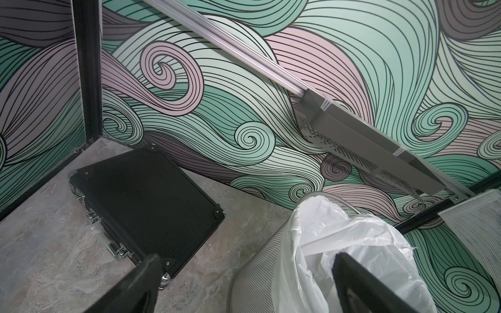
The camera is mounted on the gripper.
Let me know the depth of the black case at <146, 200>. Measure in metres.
0.404 metres

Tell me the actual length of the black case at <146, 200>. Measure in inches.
11.8 inches

